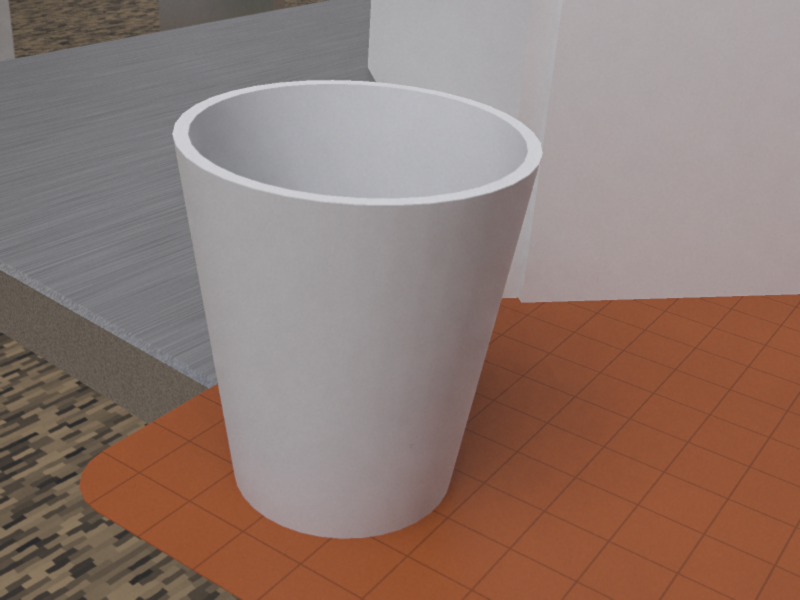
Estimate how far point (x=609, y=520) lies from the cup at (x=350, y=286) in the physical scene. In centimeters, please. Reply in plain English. About 9.6 cm, straight-line.
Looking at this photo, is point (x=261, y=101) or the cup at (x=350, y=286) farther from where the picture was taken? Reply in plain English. Point (x=261, y=101).
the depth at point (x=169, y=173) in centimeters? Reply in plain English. Point (x=169, y=173) sits about 42.1 cm away.
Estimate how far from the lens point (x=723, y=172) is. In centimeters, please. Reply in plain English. Looks like 33.1 cm.
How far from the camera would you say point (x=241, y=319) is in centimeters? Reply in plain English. It's about 20.7 cm away.
